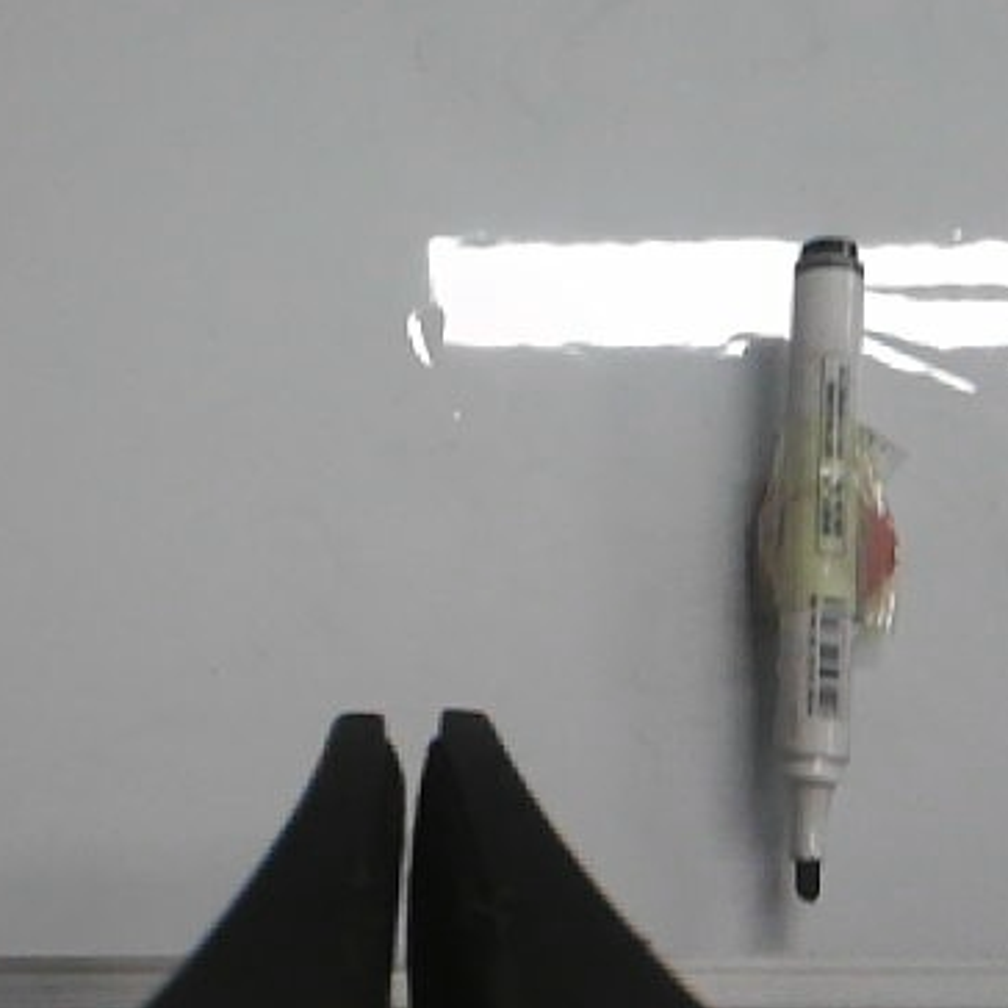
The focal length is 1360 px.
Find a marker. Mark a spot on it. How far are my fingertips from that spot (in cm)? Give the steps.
Where the fingertips would meet: at (404, 811), depth ≈ 11.6 cm
Marker: at (815, 505), depth ≈ 28.8 cm
Forward = object depth − fingertip depth = 28.8 − 11.6 = 17.2 cm
Right of the fingertips ≈ 8.6 cm
Down from the fingertips ≈ -1.6 cm
Distance = √(forward² + right² + down²) = √(17.2² + 8.6² + (-1.6)²) = 19.3 cm
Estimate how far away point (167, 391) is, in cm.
31.7
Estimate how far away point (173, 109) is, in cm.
34.6
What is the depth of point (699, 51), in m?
0.360
